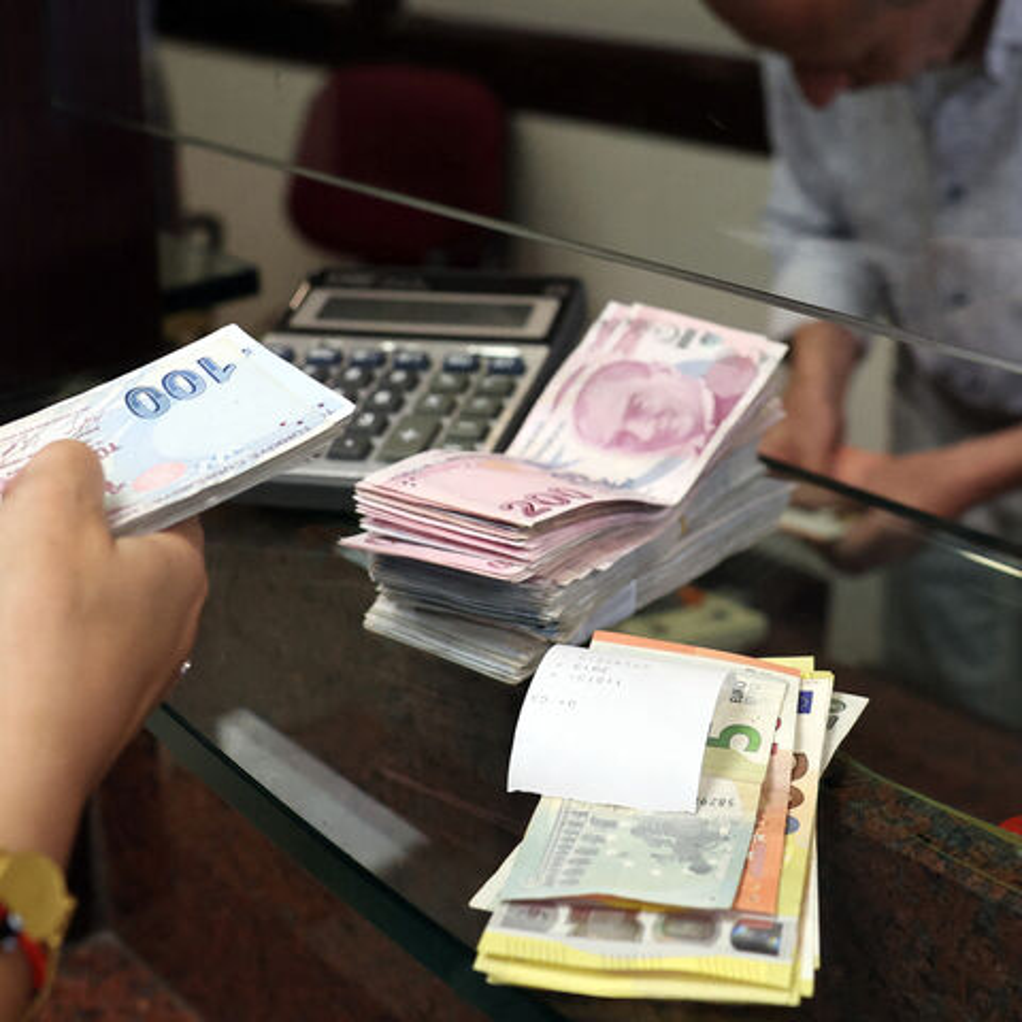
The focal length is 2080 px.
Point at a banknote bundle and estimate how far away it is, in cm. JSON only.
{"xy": [580, 495], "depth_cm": 65.5}
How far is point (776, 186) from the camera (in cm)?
69.9
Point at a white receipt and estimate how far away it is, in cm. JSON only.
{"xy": [616, 729], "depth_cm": 57.4}
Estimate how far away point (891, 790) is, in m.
0.599
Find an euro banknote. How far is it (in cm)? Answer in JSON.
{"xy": [663, 835], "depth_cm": 55.4}
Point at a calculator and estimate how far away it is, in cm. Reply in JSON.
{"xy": [418, 365], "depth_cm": 77.0}
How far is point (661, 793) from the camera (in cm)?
56.5
